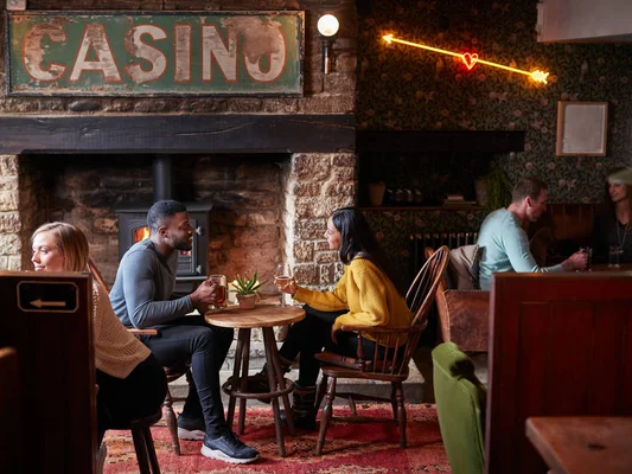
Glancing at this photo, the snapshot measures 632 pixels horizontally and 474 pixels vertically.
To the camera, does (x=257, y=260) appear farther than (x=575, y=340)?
Yes

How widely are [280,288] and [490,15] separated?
3.34 m

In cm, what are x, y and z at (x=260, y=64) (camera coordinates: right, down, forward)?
(-34, -106, 501)

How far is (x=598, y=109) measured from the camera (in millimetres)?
6466

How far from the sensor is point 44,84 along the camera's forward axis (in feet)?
16.2

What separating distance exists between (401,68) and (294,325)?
9.08 ft

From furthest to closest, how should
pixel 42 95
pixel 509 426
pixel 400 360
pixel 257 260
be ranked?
pixel 257 260 → pixel 42 95 → pixel 400 360 → pixel 509 426

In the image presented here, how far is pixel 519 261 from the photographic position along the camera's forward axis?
189 inches

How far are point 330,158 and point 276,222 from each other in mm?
968

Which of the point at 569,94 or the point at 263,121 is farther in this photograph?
the point at 569,94

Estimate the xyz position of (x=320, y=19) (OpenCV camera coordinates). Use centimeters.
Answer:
(3, -133, 498)

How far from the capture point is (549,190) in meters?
6.53

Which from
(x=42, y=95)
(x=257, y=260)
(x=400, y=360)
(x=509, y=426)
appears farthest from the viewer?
(x=257, y=260)

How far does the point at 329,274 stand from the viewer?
529 centimetres

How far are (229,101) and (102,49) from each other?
2.71ft

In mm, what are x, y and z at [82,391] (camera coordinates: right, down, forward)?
(-739, 489, 2561)

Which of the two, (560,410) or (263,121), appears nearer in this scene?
(560,410)

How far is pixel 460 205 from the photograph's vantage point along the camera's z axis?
6421 millimetres

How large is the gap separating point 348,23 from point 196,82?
1.02 meters

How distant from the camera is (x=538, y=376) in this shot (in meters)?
2.64

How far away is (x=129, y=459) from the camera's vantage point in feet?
12.7

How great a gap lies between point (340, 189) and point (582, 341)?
273cm

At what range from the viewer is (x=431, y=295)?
3960mm
